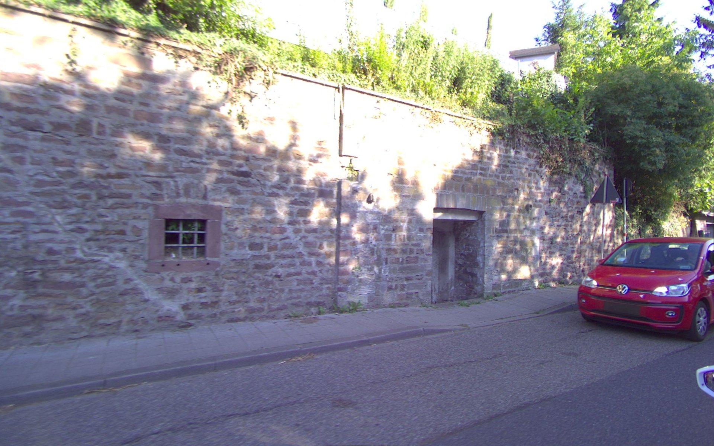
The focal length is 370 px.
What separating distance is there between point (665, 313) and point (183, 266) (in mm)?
7071

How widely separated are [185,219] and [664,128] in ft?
43.8

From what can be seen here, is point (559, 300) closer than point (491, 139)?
Yes

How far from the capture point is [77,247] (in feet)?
14.8

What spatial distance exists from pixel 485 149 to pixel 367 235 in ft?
12.2

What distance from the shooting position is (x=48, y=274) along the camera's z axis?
4.39 metres

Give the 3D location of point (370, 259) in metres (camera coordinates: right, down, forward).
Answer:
(0.21, 0.61, 6.73)

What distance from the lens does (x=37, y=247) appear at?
433 centimetres

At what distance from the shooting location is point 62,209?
4419 millimetres

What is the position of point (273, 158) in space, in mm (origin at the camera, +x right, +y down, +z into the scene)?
(-1364, -1022, 5774)

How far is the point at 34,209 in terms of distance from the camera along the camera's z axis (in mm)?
4293

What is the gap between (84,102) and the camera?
4508mm

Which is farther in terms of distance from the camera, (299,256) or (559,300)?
(559,300)

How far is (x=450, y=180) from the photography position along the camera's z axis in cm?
775

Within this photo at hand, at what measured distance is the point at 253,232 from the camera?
18.5 ft

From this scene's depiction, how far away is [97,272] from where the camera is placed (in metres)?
4.65

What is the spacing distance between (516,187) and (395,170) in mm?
3734

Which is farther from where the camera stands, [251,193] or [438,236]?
[438,236]

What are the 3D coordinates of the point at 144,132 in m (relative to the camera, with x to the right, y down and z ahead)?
(-2.85, -1.19, 4.87)

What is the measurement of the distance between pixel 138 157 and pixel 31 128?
109 centimetres

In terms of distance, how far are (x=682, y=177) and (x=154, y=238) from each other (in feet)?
51.0

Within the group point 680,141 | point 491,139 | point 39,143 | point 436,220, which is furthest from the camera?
point 680,141

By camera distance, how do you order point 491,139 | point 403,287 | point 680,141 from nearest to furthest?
1. point 403,287
2. point 491,139
3. point 680,141
